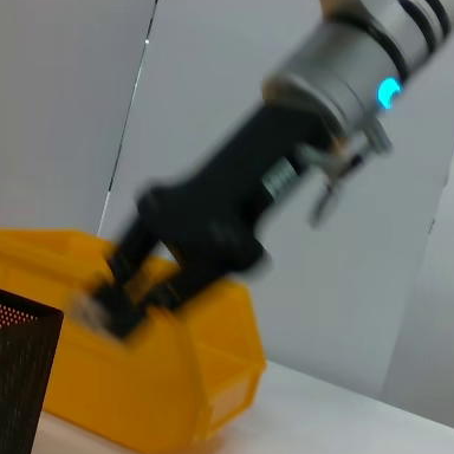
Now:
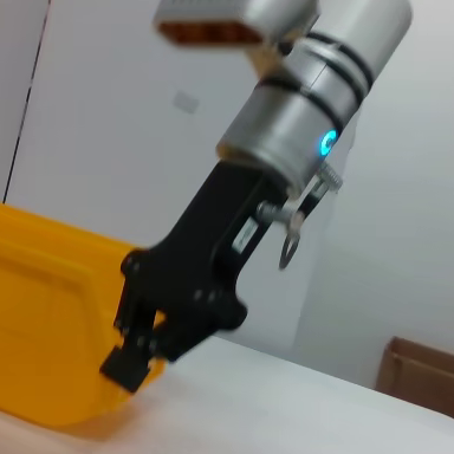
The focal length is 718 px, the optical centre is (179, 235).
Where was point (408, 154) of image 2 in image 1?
out of view
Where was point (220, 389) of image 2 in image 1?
[308, 425]
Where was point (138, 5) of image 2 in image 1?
[230, 48]
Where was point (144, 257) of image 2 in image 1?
moved
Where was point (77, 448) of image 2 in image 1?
out of view
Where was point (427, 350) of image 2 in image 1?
out of view
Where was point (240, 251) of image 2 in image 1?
moved
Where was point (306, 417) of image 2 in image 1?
out of view
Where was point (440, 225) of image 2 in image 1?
out of view
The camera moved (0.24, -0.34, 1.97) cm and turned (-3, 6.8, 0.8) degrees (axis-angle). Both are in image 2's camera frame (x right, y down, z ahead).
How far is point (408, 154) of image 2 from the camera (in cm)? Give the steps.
In image 1: out of view, so can't triangulate
Depth by eye ≈ 259.1 cm
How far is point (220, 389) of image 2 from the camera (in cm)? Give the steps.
In image 1: (308, 425)
Lens distortion: small
Corrected for the turn = (308, 425) rotated by (3, -6.8, -0.8) degrees = (223, 382)
Disparity in y = 382 - 389 = -7 px, too small to triangulate
Depth by eye ≈ 67.8 cm
